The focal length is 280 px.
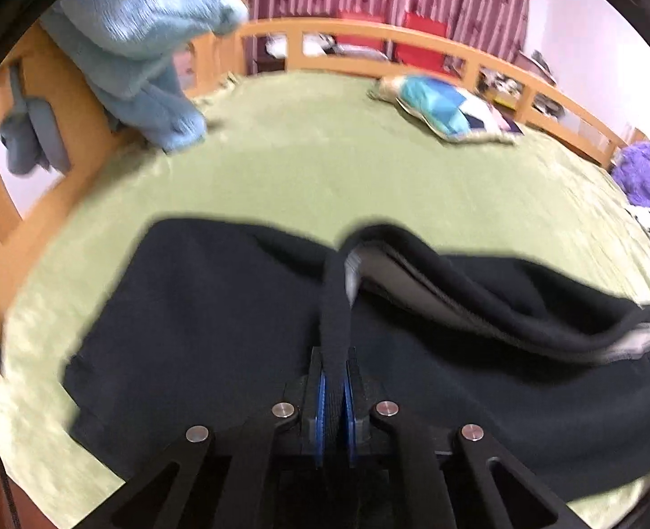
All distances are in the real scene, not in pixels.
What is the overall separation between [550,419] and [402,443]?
0.637ft

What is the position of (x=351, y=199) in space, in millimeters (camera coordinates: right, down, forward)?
(32, -80, 332)

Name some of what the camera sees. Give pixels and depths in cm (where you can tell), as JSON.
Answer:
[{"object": "light blue plush", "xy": [143, 53]}, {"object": "patchwork cushion", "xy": [444, 111], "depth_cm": 50.5}, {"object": "wooden rail", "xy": [380, 62], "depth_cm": 79.7}]

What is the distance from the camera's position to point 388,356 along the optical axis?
0.182m

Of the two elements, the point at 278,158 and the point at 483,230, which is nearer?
the point at 483,230

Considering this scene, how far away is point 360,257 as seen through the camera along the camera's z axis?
18.0 centimetres

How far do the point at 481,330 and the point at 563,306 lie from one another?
125mm

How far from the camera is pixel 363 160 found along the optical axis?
41.1 cm

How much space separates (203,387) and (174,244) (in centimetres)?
13.9

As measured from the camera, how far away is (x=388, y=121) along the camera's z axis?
22.46 inches

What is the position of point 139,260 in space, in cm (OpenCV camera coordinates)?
(-17.4, -0.7, 21.7)

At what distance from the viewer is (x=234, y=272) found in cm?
22.4

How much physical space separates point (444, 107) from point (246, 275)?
0.571 meters

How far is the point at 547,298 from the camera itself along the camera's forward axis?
20.6cm

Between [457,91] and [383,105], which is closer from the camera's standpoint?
[457,91]

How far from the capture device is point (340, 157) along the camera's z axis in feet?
1.355

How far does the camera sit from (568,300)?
19.8cm

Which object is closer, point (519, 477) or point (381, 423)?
point (519, 477)
